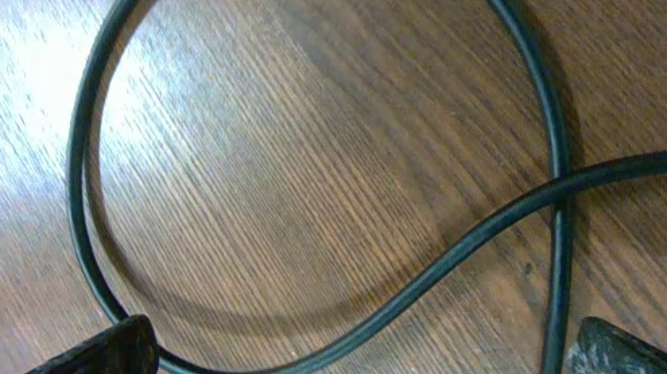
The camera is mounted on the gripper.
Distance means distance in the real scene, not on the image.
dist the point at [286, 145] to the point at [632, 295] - 118 mm
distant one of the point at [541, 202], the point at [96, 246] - the point at [96, 246]
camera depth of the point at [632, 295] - 120 mm
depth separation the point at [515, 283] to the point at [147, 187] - 44 mm
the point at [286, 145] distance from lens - 155 mm
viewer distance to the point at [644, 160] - 115 mm
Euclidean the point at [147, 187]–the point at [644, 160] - 169 mm
